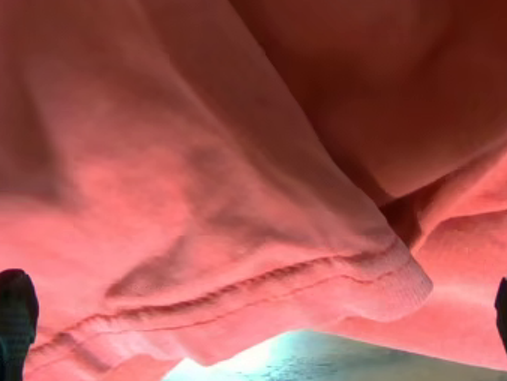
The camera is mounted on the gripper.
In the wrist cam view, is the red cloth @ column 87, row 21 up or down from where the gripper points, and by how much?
Looking through the wrist camera, the vertical separation between the gripper's forward line and the red cloth @ column 87, row 21 is 4.5 cm up.
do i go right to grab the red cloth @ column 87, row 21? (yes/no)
no
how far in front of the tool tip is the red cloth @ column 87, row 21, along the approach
For the fingertips to be even with the red cloth @ column 87, row 21, the arm must advance 3.4 cm.
